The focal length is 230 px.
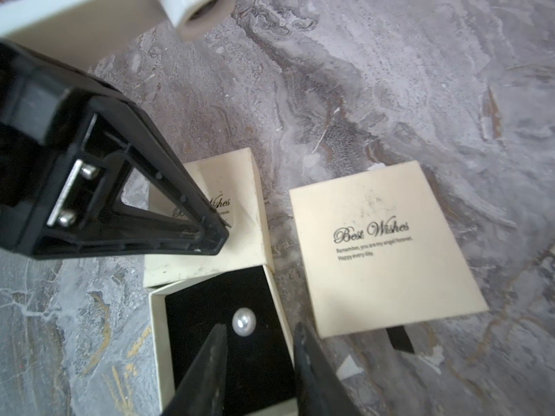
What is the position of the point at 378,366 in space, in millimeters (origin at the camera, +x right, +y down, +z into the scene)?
(57, 85, 139)

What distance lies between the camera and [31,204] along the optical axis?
0.08 m

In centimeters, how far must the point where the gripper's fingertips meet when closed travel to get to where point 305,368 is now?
2.6

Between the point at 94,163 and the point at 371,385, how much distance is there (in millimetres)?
171

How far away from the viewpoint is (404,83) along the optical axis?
21.2 centimetres

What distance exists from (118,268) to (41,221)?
118mm

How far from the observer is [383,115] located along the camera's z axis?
20.2cm

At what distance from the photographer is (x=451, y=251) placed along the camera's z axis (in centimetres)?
12.5

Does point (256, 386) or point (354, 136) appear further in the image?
point (354, 136)

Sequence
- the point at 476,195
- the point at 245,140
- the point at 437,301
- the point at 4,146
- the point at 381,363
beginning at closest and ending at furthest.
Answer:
the point at 4,146 < the point at 437,301 < the point at 381,363 < the point at 476,195 < the point at 245,140

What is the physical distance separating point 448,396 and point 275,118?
21.3 centimetres

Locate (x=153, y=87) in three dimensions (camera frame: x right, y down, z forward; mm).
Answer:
(-143, -129, 256)

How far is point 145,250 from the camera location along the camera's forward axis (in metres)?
0.11

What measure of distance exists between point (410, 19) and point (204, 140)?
0.771 ft

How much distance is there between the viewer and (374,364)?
5.50 inches

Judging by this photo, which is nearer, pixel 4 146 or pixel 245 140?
pixel 4 146

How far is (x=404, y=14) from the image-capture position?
24.4 centimetres

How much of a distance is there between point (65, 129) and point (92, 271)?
0.510 ft

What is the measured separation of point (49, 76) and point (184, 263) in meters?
0.10

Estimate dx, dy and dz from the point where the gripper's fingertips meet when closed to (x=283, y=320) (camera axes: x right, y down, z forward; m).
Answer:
(0.009, 0.010, 0.037)

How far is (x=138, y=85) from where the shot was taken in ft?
0.86

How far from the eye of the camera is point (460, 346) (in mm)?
139

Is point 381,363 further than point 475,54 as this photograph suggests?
No

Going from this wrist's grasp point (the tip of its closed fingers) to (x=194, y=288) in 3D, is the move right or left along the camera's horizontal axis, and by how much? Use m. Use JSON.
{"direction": "left", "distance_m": 0.048}

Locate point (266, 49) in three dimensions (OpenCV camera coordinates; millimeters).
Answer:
(-13, -162, 254)

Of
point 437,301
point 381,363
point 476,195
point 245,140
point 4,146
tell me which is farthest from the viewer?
point 245,140

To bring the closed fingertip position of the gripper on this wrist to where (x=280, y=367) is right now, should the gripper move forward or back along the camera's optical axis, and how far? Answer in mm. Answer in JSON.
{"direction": "forward", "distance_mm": 31}
